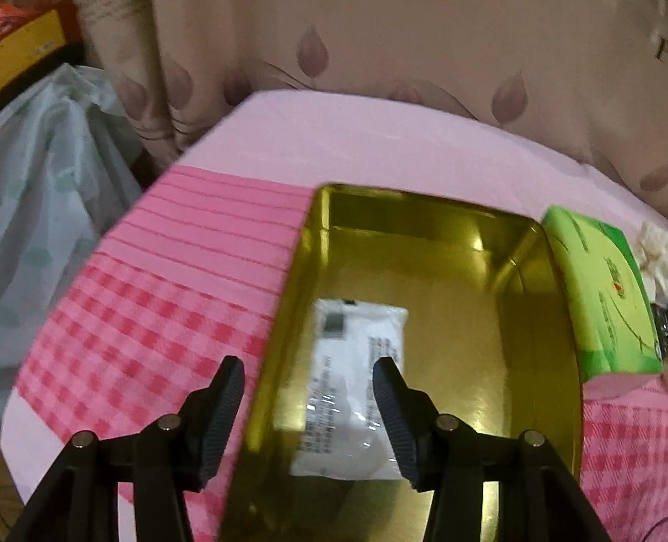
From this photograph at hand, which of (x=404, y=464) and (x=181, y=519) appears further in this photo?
(x=404, y=464)

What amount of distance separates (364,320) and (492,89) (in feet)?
1.225

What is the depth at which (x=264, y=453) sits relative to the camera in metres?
0.147

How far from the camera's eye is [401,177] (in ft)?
0.961

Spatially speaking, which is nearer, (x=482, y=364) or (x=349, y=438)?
(x=349, y=438)

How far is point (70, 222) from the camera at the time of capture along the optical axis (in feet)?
1.467

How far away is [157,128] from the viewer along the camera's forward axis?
0.408 meters

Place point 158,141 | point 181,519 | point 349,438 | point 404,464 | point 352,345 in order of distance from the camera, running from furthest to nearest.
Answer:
point 158,141 → point 352,345 → point 349,438 → point 404,464 → point 181,519

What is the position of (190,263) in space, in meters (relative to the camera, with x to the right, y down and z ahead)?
(-0.115, -0.006, 0.229)

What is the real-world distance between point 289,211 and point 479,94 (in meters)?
0.321

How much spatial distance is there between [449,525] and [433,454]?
27 mm

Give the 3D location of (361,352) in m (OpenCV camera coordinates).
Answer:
(0.016, 0.046, 0.170)

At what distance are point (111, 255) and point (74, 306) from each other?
60 millimetres

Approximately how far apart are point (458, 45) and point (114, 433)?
528 mm

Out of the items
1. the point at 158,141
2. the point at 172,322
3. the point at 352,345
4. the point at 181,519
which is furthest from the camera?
the point at 158,141

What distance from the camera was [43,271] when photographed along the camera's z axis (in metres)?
0.423

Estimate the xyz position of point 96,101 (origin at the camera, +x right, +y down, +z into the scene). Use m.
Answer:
(-0.511, -0.385, 0.448)

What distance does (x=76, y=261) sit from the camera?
47.5 cm

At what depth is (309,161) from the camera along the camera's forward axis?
1.008 ft

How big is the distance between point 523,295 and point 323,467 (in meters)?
0.192

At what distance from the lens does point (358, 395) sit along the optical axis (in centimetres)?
15.4

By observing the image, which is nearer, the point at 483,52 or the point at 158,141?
the point at 483,52

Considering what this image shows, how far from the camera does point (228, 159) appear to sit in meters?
0.313
